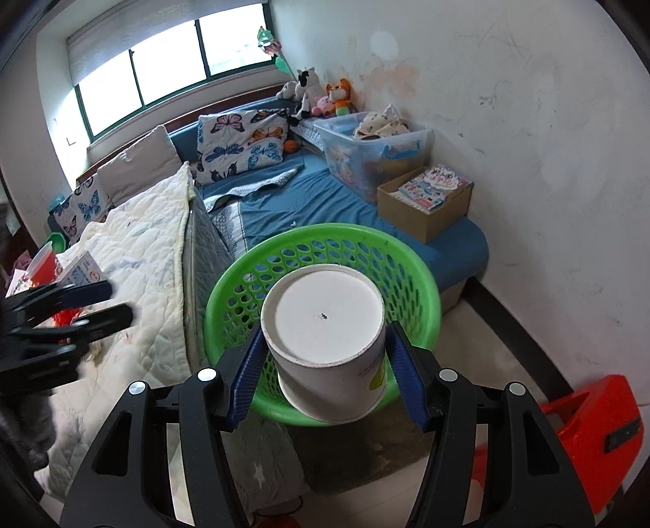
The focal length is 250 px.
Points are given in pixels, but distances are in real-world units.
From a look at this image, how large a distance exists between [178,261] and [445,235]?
715 millimetres

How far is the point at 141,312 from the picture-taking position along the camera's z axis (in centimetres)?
24.1

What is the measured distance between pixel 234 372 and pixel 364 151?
2.624ft

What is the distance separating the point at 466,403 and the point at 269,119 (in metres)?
1.647

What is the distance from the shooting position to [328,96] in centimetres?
120.8

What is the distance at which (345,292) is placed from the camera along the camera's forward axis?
111 millimetres

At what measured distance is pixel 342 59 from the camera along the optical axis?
102.2cm

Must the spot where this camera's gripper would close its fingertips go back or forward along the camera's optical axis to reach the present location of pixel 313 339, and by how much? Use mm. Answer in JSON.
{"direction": "back", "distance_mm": 34}

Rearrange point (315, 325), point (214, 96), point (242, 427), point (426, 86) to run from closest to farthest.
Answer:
point (315, 325) < point (242, 427) < point (426, 86) < point (214, 96)

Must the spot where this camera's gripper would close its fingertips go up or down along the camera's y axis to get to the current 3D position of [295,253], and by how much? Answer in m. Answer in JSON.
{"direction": "up", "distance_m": 0.049}

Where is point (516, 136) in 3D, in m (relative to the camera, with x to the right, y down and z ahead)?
(0.512, -0.339, 0.467)

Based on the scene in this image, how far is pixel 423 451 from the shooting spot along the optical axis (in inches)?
12.11

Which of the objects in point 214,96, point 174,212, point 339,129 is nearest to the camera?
point 174,212

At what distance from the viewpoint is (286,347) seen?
9.3 centimetres

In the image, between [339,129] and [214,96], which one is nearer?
[339,129]

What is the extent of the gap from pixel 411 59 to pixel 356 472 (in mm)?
1173

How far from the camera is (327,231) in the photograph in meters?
0.363

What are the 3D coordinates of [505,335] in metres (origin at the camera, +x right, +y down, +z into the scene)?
(0.680, 0.280, 0.746)

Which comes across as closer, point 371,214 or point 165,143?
point 371,214

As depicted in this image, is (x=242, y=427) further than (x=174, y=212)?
No

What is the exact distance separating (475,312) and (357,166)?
0.744 metres

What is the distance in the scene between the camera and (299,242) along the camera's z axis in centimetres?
36.7

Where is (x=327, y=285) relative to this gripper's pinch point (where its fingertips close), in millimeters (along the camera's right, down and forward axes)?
(-1, -26, -15)

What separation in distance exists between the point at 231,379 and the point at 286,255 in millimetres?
308

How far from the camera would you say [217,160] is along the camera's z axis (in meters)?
1.329

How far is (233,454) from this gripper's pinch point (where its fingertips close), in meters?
0.147

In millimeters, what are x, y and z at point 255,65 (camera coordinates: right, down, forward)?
(-687, -1879, 1767)
